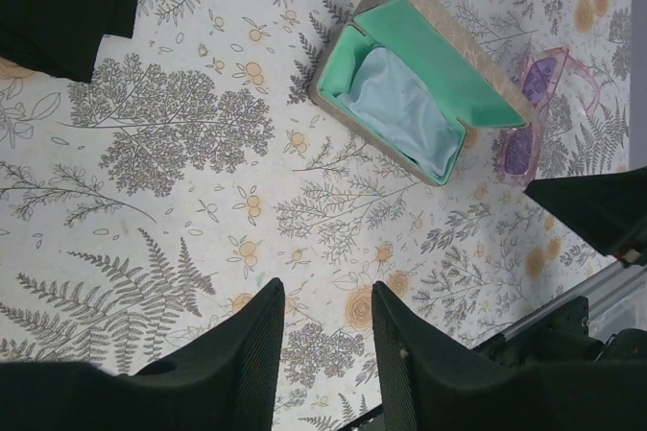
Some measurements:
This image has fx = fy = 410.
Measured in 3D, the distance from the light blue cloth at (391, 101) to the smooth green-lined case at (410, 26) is 7.0 centimeters.
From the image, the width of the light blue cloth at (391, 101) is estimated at 5.9 centimeters.
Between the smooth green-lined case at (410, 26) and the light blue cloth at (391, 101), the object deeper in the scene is the light blue cloth.
